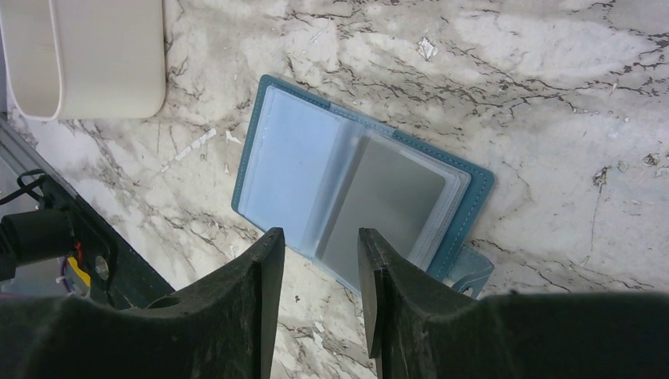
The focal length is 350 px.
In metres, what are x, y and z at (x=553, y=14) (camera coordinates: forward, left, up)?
(0.146, -0.093, 0.075)

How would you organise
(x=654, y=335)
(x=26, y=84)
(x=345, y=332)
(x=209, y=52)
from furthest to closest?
(x=26, y=84) → (x=209, y=52) → (x=345, y=332) → (x=654, y=335)

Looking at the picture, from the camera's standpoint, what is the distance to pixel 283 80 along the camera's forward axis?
0.229 metres

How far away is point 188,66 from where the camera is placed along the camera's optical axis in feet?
0.927

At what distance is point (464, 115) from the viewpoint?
171mm

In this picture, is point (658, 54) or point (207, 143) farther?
point (207, 143)

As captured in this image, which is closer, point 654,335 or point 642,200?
point 654,335

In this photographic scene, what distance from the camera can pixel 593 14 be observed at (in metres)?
0.139

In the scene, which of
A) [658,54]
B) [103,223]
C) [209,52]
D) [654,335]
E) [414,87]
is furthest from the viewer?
[103,223]

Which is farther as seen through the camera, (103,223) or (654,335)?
(103,223)

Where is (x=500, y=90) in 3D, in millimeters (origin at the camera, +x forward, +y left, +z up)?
(161, -78, 46)

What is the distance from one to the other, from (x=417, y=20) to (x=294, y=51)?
82mm

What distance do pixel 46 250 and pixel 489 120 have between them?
0.493m

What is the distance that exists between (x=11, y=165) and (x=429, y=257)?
68.0 cm

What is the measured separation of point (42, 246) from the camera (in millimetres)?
404

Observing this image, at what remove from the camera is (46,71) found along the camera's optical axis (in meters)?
0.306

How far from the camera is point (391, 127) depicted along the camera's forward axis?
0.193m

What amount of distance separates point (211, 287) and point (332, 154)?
12.9cm

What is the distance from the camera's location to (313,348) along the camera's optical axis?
0.828ft

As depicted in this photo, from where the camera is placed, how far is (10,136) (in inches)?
21.25

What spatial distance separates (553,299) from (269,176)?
210mm

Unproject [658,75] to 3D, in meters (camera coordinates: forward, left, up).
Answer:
(0.131, -0.124, 0.043)

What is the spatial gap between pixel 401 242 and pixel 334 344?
0.101m
